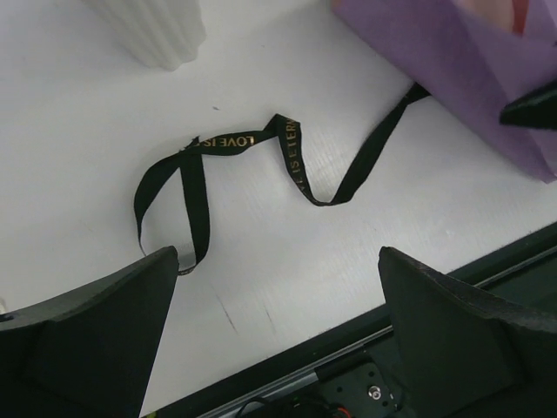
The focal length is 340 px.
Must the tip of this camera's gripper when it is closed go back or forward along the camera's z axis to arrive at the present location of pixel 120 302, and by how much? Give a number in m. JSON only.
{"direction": "back", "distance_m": 0.053}

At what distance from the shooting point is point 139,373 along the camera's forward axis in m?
0.110

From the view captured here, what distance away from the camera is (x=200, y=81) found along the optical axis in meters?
0.349

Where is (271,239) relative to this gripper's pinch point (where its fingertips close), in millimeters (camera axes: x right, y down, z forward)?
(-7, 9, 221)

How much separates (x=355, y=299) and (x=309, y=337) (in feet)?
0.222

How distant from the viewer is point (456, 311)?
0.082m

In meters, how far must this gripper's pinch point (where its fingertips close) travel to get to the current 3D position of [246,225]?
0.220

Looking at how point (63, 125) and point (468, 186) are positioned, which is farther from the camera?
point (468, 186)

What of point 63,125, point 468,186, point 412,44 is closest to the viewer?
point 412,44

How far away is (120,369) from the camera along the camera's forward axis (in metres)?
0.096

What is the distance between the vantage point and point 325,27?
1.148 ft

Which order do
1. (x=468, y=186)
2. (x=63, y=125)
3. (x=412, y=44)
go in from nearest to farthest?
(x=412, y=44) < (x=63, y=125) < (x=468, y=186)

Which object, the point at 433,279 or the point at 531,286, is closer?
the point at 433,279

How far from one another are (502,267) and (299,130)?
11.19 inches

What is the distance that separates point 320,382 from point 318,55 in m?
0.360

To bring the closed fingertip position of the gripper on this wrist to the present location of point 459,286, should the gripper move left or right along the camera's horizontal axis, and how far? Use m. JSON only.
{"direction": "right", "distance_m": 0.052}

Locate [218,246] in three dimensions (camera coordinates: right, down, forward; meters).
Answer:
(-0.066, 0.034, 0.367)

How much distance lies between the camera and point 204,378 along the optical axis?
1.254 feet

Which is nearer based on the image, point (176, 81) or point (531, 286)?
point (176, 81)

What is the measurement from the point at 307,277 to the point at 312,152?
5.34 inches

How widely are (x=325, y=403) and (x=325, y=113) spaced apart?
32.2cm

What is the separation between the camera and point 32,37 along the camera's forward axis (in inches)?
13.16

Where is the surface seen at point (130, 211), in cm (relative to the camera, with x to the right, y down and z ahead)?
(-15.8, -0.4, 35.7)

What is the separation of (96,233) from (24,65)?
180 millimetres

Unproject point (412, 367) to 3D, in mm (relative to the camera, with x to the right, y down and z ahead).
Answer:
(43, 50, 110)

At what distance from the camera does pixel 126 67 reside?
0.343 m

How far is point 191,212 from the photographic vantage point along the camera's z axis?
36.0 cm
